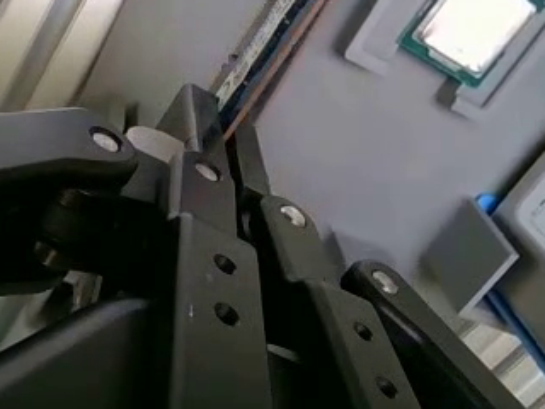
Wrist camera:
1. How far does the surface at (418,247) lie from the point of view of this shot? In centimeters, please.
30.1 centimeters
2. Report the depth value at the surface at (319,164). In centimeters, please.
26.8 centimeters
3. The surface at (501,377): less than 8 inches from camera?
no
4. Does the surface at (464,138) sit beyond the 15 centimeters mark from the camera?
yes
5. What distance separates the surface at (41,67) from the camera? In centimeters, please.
23.0 centimeters
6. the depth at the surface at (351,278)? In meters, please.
0.118 meters
